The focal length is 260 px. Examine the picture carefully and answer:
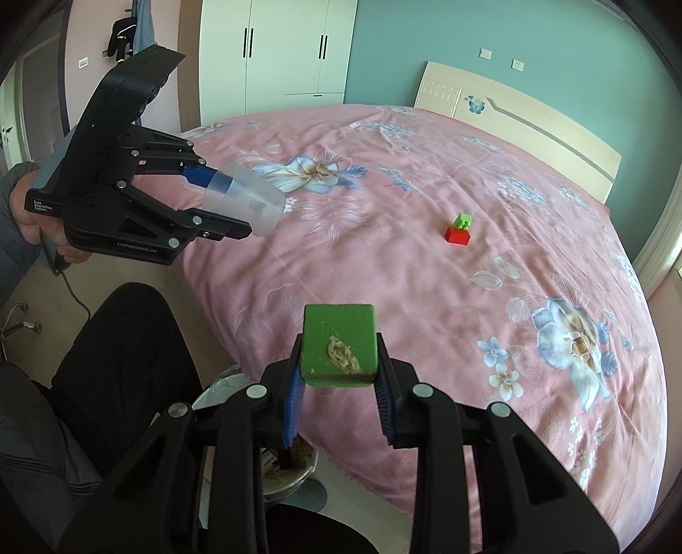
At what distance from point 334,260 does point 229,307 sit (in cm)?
14.7

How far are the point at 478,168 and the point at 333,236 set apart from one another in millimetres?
732

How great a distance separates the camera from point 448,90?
5.162 feet

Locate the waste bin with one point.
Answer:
(238, 385)

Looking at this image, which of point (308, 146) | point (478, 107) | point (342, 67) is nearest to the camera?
point (308, 146)

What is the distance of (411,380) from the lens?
3.29 inches

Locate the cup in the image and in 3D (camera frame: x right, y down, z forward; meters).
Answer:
(243, 200), at (-0.070, -0.058, 0.177)

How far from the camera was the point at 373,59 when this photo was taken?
1.864m

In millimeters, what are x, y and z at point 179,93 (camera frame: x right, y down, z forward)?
(-1369, -1607, 1505)

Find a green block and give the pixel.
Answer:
(338, 345)

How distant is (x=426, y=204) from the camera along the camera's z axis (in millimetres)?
480

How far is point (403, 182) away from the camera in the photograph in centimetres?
52.3

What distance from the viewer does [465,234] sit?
41.2 centimetres

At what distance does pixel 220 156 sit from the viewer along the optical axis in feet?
1.861

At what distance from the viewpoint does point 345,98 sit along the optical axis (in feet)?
7.645

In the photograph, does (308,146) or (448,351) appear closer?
(448,351)

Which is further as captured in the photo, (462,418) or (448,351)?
(448,351)

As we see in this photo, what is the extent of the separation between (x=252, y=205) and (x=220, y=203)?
1.01 inches

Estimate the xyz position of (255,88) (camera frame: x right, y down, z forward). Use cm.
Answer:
(-66.5, -153.8, 162.0)

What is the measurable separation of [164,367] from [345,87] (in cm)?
292.5
